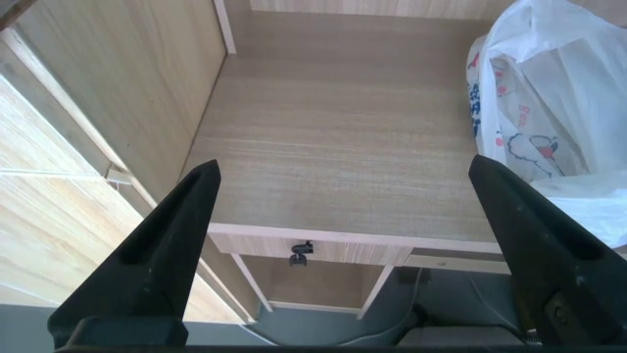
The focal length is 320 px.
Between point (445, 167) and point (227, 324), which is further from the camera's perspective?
point (227, 324)

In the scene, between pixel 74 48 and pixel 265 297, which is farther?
pixel 265 297

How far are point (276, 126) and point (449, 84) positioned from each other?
283 millimetres

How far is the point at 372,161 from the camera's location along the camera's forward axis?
425 mm

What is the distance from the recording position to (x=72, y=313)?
67 mm

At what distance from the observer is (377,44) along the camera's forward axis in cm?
56.6

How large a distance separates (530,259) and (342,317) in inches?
37.33

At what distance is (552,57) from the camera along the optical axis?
468 millimetres

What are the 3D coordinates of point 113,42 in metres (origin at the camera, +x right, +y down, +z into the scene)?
(-0.170, -0.120, 0.270)

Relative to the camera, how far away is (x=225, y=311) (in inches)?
29.50

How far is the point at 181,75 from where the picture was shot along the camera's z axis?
394 millimetres

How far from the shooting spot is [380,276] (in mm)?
598

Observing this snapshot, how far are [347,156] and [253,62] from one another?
24.3cm

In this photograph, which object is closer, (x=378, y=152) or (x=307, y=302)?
(x=378, y=152)

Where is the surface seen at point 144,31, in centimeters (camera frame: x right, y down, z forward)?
(-16.5, -14.9, 31.1)

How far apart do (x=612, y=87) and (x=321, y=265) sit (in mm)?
725

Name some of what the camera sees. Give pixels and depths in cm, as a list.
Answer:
- bag (578,196): 30.6 cm

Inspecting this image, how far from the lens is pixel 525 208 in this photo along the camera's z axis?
96mm
